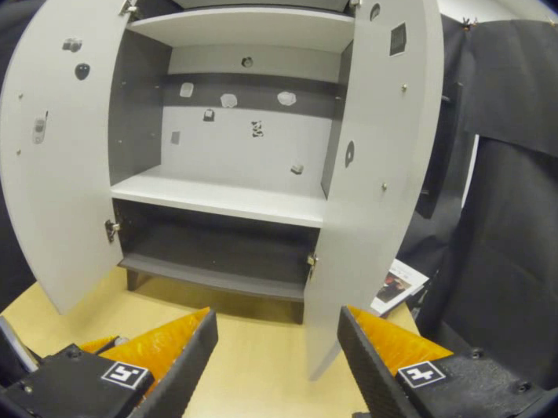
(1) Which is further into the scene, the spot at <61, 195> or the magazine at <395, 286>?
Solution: The magazine at <395, 286> is the farther one.
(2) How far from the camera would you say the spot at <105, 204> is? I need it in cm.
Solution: Maybe 45.0 cm.
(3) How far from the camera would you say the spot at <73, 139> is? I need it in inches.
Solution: 12.3 in or so.
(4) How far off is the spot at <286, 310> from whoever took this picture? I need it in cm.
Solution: About 61.9 cm.
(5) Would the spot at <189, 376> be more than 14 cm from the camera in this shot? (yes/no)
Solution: No.
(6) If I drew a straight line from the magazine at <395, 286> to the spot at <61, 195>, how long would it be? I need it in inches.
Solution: Close to 31.3 in.
